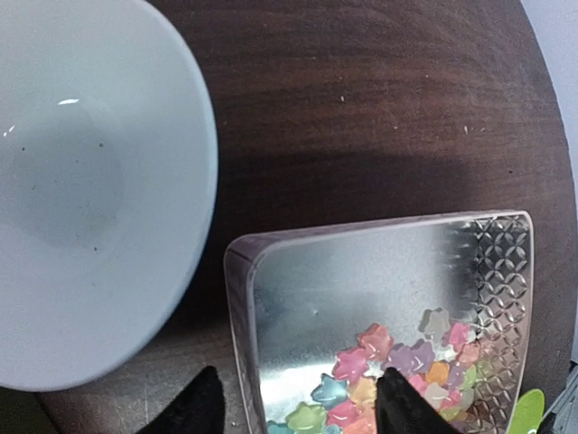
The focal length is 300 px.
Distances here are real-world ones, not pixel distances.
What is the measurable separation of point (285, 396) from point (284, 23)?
19.9 cm

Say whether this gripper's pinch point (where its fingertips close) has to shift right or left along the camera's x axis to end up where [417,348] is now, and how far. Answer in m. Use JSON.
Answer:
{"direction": "right", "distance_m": 0.073}

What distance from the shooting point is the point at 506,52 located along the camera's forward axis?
228 millimetres

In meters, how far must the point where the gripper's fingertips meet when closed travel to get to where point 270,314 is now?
0.048

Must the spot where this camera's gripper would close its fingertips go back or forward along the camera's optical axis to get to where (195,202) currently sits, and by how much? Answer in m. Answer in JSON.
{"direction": "back", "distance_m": 0.017}

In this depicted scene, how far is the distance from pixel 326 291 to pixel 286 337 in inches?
1.18

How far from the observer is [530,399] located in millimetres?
226

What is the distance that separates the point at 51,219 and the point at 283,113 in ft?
0.385

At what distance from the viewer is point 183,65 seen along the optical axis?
70 mm

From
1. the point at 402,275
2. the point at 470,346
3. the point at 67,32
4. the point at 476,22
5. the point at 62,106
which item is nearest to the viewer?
the point at 67,32

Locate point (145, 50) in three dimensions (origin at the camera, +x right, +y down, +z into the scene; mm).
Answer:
(-44, -51, 72)

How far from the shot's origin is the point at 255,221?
0.139 metres

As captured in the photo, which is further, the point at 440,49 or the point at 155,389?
the point at 440,49

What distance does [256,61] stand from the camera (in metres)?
0.139

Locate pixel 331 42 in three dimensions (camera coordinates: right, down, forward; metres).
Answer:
(0.021, -0.106, 0.154)

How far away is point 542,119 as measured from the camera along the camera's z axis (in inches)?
9.82

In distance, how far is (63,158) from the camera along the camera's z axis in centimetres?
9.9

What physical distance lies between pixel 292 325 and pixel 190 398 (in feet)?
0.247

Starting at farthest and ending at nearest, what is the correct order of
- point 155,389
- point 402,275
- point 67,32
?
point 402,275 → point 155,389 → point 67,32

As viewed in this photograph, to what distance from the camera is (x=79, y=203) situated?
0.103 m

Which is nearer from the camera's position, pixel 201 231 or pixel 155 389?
pixel 201 231

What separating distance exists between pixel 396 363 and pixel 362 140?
0.129 meters

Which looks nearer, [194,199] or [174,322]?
[194,199]

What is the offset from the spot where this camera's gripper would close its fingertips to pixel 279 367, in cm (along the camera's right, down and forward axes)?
(-0.9, 1.6, 4.5)

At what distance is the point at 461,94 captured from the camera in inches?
7.63

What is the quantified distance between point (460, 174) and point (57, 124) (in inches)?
9.18

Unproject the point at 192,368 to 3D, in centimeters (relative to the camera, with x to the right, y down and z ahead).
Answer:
(-4.9, 6.7, 12.7)
